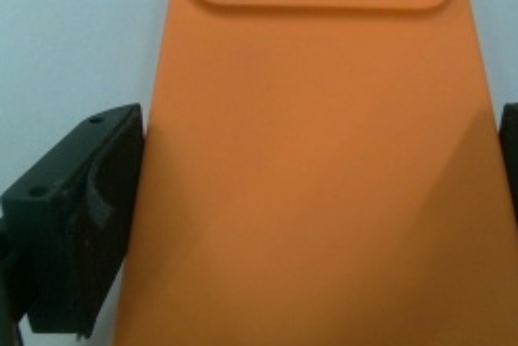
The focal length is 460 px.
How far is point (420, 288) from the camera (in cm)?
7.4
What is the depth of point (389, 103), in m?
0.09
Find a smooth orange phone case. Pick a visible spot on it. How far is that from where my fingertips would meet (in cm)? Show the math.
Where the fingertips would meet: pixel (311, 156), depth ≈ 11.4 cm
Smooth orange phone case: pixel (324, 263), depth ≈ 7.5 cm
Ahead = object depth - fingertip depth = 7.5 - 11.4 = -3.9 cm
Right of the fingertips ≈ -0.1 cm
Down from the fingertips ≈ 1.5 cm
Total distance = √(ahead² + right² + down²) = √((-3.9)² + (-0.1)² + 1.5²) = 4.2 cm
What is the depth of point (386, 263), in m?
0.07
